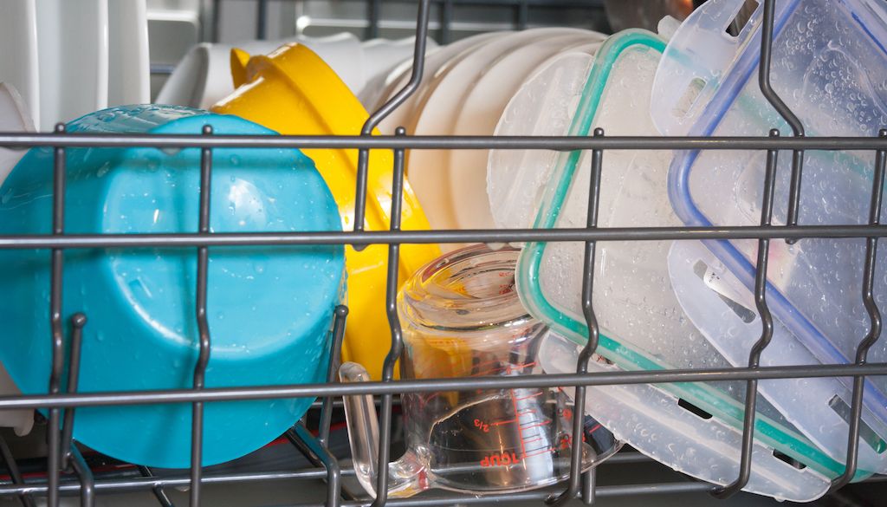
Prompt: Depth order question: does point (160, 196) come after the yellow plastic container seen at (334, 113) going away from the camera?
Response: no

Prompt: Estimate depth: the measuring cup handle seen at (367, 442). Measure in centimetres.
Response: 49.2 centimetres

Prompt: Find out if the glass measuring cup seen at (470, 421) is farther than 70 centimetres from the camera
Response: no

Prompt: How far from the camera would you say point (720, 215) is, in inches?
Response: 19.1 inches

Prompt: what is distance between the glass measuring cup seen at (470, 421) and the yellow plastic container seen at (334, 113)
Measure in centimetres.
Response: 14.0 centimetres

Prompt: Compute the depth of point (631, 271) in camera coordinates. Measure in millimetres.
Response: 505 millimetres

